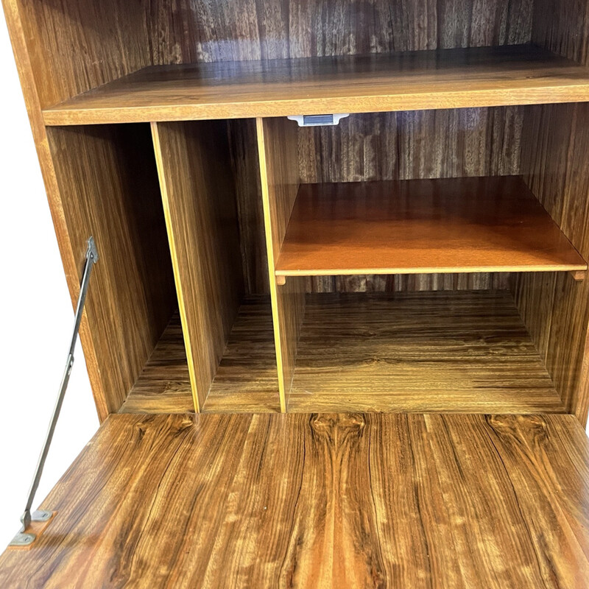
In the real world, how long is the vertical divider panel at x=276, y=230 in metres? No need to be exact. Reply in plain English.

Maybe 0.4 meters.

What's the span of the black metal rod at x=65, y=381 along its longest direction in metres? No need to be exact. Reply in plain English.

It comes to about 0.4 meters.

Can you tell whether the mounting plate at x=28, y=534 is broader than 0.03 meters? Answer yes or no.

no

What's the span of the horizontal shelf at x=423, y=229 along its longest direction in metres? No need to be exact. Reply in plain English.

Roughly 0.4 meters.

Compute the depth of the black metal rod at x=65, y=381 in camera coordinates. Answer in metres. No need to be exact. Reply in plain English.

About 1.2 meters from the camera.

